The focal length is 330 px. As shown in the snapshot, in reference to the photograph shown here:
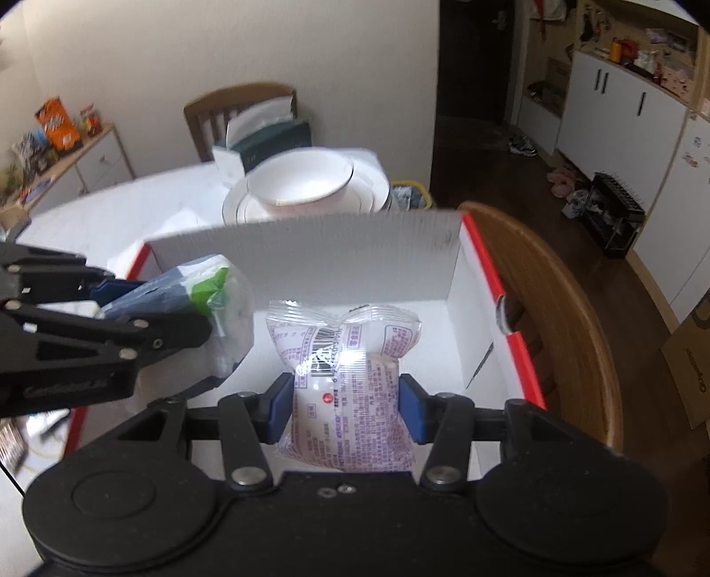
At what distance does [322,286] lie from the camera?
1.011ft

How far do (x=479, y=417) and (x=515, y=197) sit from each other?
205.6cm

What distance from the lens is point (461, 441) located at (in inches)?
2.69

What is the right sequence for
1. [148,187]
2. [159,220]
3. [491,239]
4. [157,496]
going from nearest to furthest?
[157,496]
[491,239]
[159,220]
[148,187]

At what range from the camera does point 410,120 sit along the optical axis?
3.665 ft

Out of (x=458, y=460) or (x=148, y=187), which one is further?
(x=148, y=187)

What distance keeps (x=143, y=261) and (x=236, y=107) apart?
1060mm

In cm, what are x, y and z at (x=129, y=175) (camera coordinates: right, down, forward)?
(-96.1, -55.9, 113.6)

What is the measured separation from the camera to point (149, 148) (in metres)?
1.09

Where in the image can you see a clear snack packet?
(346,386)

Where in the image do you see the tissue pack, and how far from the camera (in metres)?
(200, 293), 0.153 metres

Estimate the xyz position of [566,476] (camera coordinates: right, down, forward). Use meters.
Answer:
(0.044, 0.035, 0.049)

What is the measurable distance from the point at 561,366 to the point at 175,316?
346 mm

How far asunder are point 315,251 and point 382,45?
1.05m

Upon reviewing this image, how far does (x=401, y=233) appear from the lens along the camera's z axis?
26.3cm

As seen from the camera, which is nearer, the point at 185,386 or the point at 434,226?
the point at 185,386

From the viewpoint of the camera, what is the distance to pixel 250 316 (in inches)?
6.69

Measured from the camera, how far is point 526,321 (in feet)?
1.22

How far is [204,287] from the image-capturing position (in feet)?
0.51
